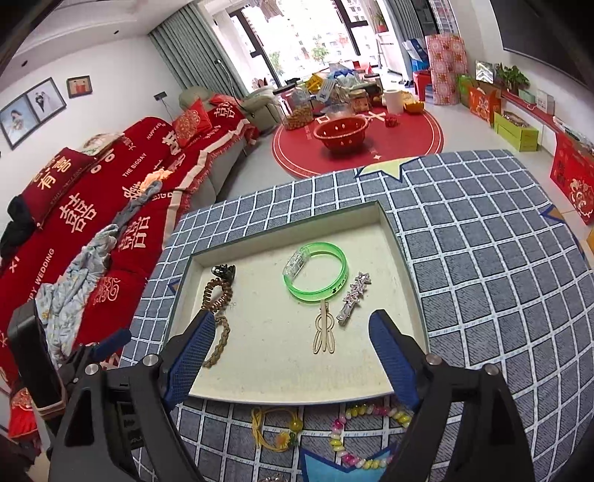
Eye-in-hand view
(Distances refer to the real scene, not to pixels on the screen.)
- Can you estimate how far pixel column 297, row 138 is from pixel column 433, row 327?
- 89 cm
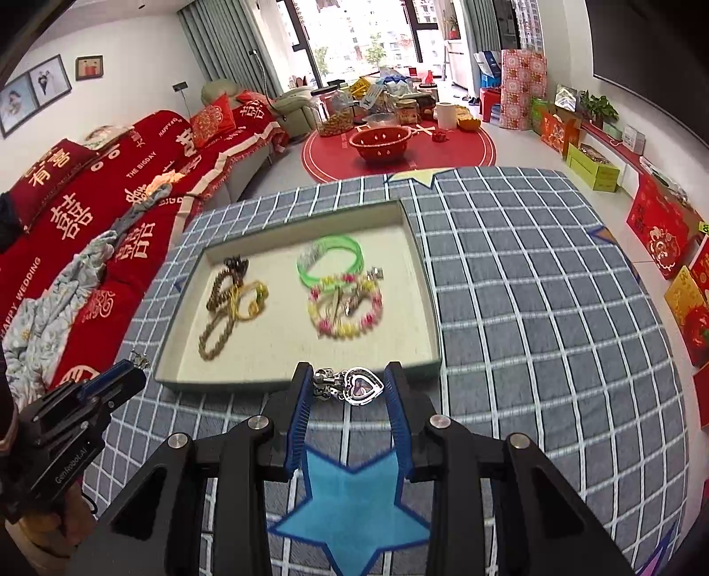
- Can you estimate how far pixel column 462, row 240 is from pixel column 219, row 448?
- 31 cm
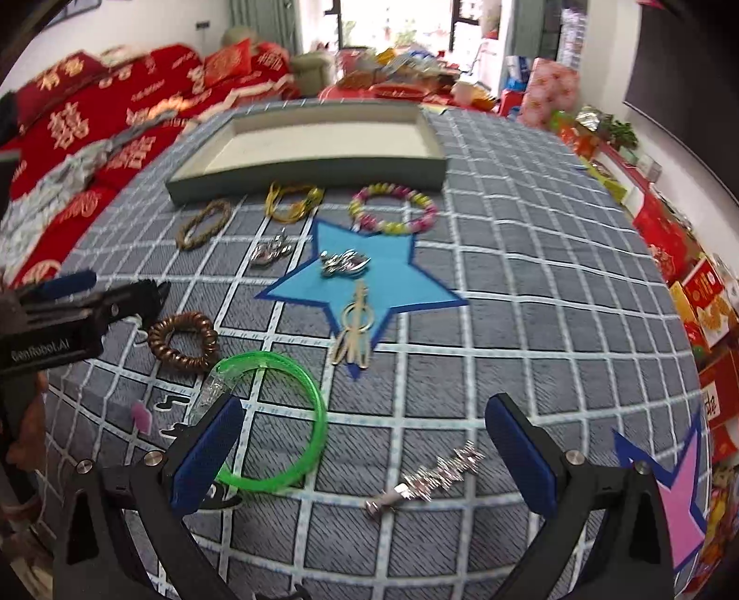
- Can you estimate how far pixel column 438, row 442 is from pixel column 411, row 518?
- 4 cm
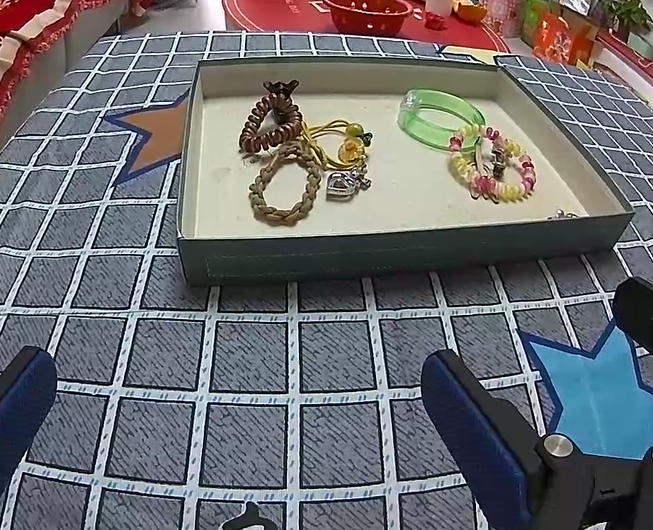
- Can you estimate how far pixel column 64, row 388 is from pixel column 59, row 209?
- 14 cm
